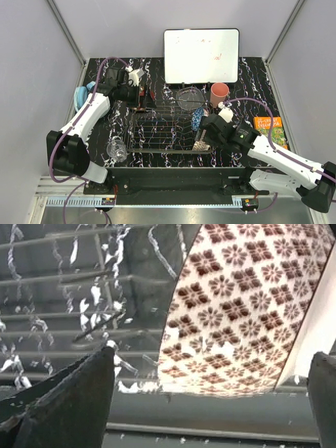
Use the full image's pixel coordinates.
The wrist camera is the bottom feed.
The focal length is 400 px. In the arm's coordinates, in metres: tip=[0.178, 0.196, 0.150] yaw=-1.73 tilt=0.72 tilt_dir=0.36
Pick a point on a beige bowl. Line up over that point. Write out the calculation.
Beige bowl: pixel (255, 289)
Going straight down, the gripper lands at: (212, 356)
Error right in the picture ≈ 0.014 m
Error up in the picture ≈ 0.026 m
Picture right, in the arm's axes = (cos(yaw), sin(yaw)) = (cos(-1.73), sin(-1.73)) = (-0.159, -0.987)
Picture up, in the arm's axes = (-sin(yaw), cos(yaw)) = (0.987, -0.159)
Move = error right * picture right + error up * picture up = 0.014 * (-0.159, -0.987) + 0.026 * (0.987, -0.159) = (0.023, -0.018) m
Goal = tip + move = (0.178, 0.196) + (0.023, -0.018) = (0.201, 0.178) m
Length of the move = sqrt(0.023^2 + (-0.018)^2) = 0.029 m
Lined up to begin with (within 0.02 m)? 0.029 >= 0.02, so no
